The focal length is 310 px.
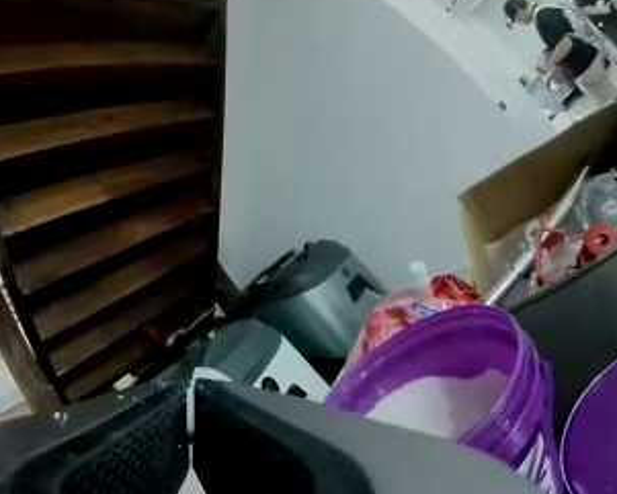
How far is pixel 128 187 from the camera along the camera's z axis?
1.177 metres

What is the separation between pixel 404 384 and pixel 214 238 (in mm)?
1756

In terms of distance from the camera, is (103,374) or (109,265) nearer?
(109,265)

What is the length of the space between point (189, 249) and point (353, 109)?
120.9cm

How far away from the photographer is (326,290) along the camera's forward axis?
3.841 feet

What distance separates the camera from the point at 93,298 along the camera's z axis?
1.245m

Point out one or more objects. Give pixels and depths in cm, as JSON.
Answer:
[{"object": "tub", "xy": [462, 394], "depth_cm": 27.2}]

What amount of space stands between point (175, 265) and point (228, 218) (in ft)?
1.419

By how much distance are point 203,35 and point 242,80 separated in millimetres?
325

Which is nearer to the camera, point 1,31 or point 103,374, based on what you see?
point 1,31

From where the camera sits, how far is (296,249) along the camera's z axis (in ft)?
5.667

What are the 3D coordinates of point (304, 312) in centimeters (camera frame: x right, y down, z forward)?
(-1.0, 23.7, 114.3)

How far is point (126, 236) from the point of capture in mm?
1294

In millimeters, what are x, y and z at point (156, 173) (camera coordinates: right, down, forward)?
(-709, -361, 1328)

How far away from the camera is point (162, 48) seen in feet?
3.694

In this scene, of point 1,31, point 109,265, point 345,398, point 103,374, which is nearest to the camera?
point 345,398

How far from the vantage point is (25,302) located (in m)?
0.879

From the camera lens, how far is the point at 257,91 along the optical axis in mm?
1430
